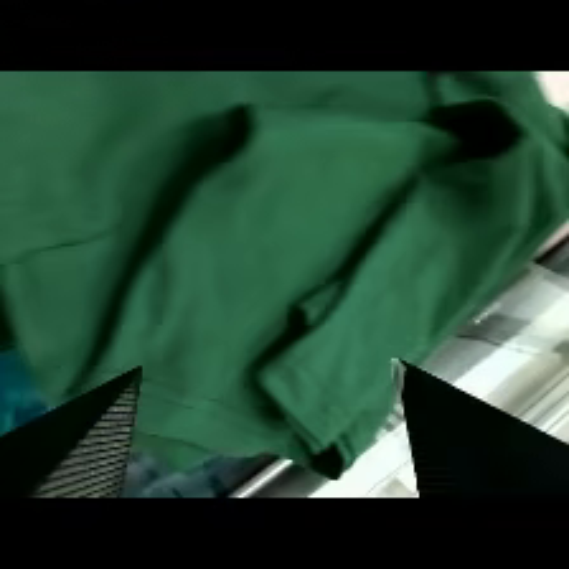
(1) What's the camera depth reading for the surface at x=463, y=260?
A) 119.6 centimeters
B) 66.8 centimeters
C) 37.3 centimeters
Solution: C
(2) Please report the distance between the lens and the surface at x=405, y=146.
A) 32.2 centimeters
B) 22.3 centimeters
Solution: A
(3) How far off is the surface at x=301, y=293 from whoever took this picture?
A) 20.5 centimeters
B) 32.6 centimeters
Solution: B
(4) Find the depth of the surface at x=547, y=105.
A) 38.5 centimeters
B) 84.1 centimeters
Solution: A
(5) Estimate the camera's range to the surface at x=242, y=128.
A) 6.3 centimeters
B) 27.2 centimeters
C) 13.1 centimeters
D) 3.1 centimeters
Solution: B
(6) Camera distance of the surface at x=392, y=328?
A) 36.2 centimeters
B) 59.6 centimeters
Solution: A
